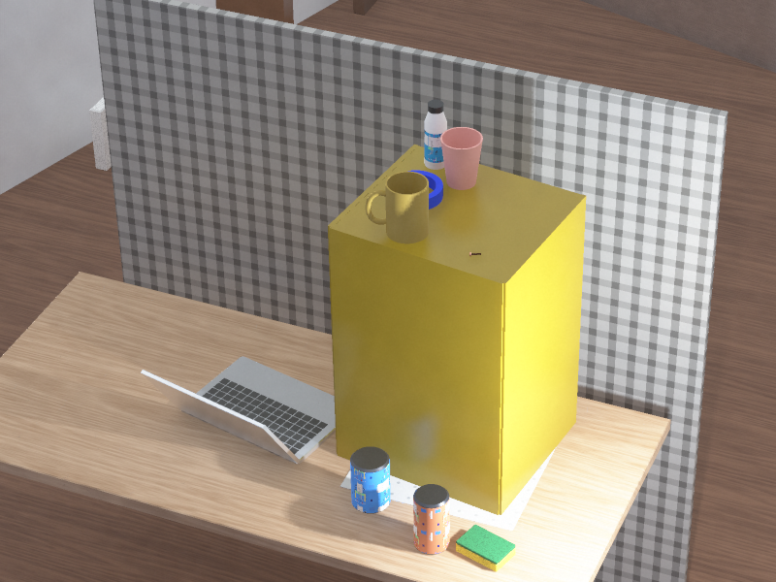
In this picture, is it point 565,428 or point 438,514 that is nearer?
point 438,514

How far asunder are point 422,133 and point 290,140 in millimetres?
312

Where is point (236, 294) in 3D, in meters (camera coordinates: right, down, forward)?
(-0.340, 0.008, 4.909)

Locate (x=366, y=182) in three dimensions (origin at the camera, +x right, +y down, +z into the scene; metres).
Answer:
(-0.046, -0.226, 4.579)

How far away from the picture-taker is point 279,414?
436.5 centimetres

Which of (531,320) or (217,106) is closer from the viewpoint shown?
(531,320)

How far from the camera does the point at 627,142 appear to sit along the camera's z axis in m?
4.259

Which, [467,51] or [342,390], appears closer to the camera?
[342,390]

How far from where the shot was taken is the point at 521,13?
23.483 feet

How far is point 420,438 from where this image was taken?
13.549 ft

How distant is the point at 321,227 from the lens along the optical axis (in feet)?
15.410

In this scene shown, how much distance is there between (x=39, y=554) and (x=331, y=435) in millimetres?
1101

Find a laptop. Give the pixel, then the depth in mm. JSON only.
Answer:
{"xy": [262, 401], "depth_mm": 4400}

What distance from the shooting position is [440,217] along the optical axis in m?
3.980

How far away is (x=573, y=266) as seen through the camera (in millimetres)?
4081

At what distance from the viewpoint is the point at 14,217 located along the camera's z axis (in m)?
6.240

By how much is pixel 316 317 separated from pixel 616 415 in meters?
0.803

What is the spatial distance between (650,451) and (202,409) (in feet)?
2.877

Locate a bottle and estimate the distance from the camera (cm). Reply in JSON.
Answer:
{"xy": [435, 134], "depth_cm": 406.4}
